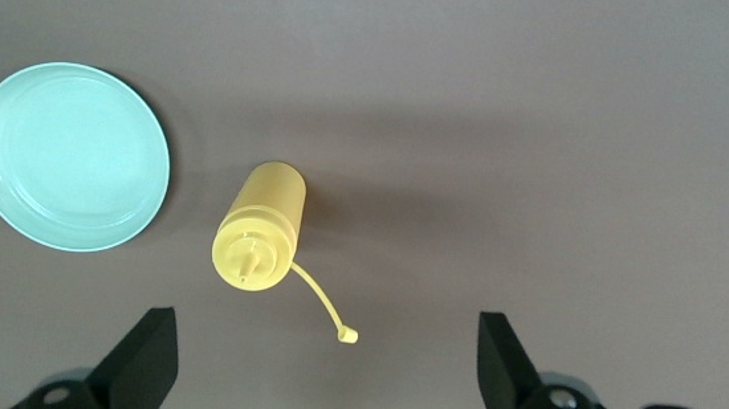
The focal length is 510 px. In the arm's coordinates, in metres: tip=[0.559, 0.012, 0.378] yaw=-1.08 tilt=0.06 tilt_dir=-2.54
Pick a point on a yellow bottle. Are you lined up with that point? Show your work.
Yellow bottle: pixel (261, 225)
Spot straight below the gripper: (349, 127)
Gap right in the image: about -0.064 m
Gap up in the image: about -0.045 m
Image right, in the arm's axes = (cos(yaw), sin(yaw)) = (cos(-1.08), sin(-1.08)) = (0.471, -0.882)
Image up, in the arm's axes = (-sin(yaw), cos(yaw)) = (0.882, 0.471)
Move = gap right * image right + gap up * image up = -0.064 * (0.471, -0.882) + (-0.045) * (0.882, 0.471) = (-0.070, 0.035) m
Goal = tip + move = (0.559, 0.012) + (-0.070, 0.035) = (0.489, 0.047) m
Distance to move = sqrt((-0.070)^2 + 0.035^2) = 0.078 m
Lined up (within 0.02 m)? 0.078 >= 0.02, so no
